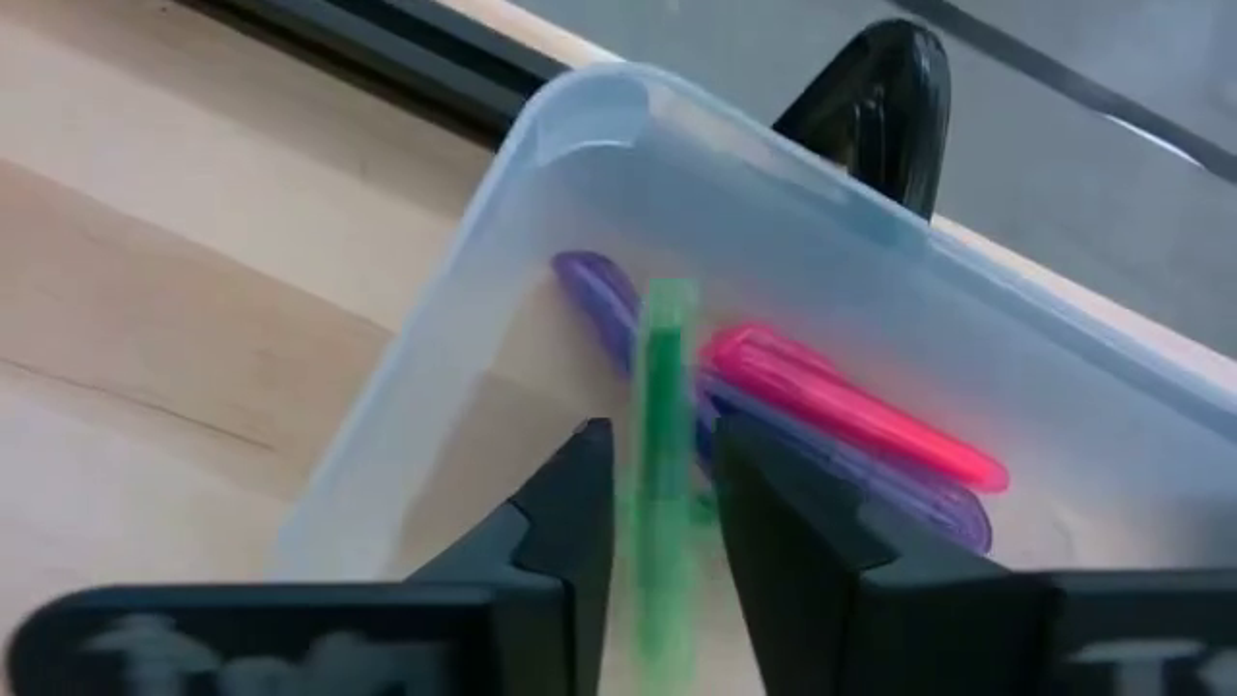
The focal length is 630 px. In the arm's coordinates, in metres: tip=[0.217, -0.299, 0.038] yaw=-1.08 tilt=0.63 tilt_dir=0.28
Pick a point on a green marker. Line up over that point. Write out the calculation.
Green marker: pixel (665, 482)
Spot straight below the gripper: (637, 462)
Offset right in the image ≈ 0.007 m
Offset up in the image ≈ -0.005 m
Image right, in the arm's axes = (cos(yaw), sin(yaw)) = (cos(-1.08), sin(-1.08)) = (0.471, -0.882)
Image up, in the arm's axes = (-sin(yaw), cos(yaw)) = (0.882, 0.471)
Move = offset right × image right + offset up × image up = 0.007 × (0.471, -0.882) + (-0.005) × (0.882, 0.471) = (-0.001, -0.009) m
Goal = tip + move = (0.217, -0.299) + (-0.001, -0.009) = (0.216, -0.308) m
Length of the move = √((-0.001)² + (-0.009)²) = 0.009 m
Lined up before the move (within 0.02 m)? 0.009 < 0.02, so yes
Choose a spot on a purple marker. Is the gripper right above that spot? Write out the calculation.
Purple marker: pixel (619, 308)
Spot straight below the gripper: (637, 462)
Offset right in the image ≈ -0.004 m
Offset up in the image ≈ 0.036 m
Image right, in the arm's axes = (cos(yaw), sin(yaw)) = (cos(-1.08), sin(-1.08)) = (0.471, -0.882)
Image up, in the arm's axes = (-sin(yaw), cos(yaw)) = (0.882, 0.471)
Move = offset right × image right + offset up × image up = -0.004 × (0.471, -0.882) + 0.036 × (0.882, 0.471) = (0.030, 0.020) m
Goal = tip + move = (0.217, -0.299) + (0.030, 0.020) = (0.247, -0.279) m
Length of the move = √(0.030² + 0.020²) = 0.036 m
Lined up (within 0.02 m)? 0.036 ≥ 0.02, so no
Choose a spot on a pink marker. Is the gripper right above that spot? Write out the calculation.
Pink marker: pixel (849, 418)
Spot straight below the gripper: (637, 462)
Offset right in the image ≈ 0.051 m
Offset up in the image ≈ 0.010 m
Image right, in the arm's axes = (cos(yaw), sin(yaw)) = (cos(-1.08), sin(-1.08)) = (0.471, -0.882)
Image up, in the arm's axes = (-sin(yaw), cos(yaw)) = (0.882, 0.471)
Move = offset right × image right + offset up × image up = 0.051 × (0.471, -0.882) + 0.010 × (0.882, 0.471) = (0.033, -0.040) m
Goal = tip + move = (0.217, -0.299) + (0.033, -0.040) = (0.250, -0.339) m
Length of the move = √(0.033² + (-0.040)²) = 0.052 m
Lined up (within 0.02 m)? 0.052 ≥ 0.02, so no
